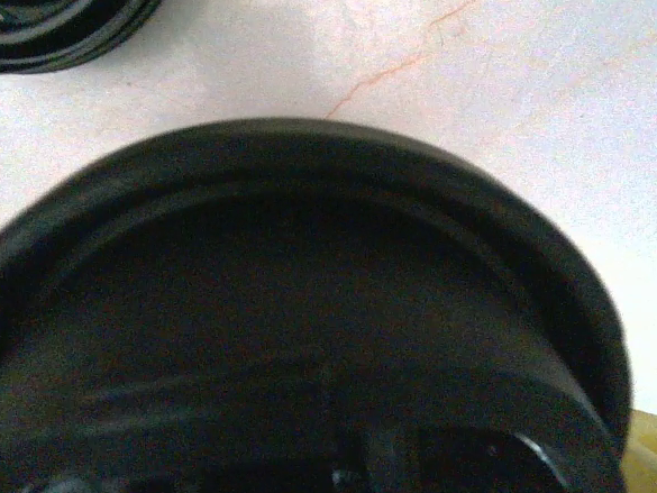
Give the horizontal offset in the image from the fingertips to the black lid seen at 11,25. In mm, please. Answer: Something like 64 mm to the left.
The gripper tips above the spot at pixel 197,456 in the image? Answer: Yes.
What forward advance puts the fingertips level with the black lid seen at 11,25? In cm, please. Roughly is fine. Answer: Close to 4 cm.
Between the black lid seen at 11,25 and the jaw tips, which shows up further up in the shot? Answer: The black lid seen at 11,25 is further up in the shot.
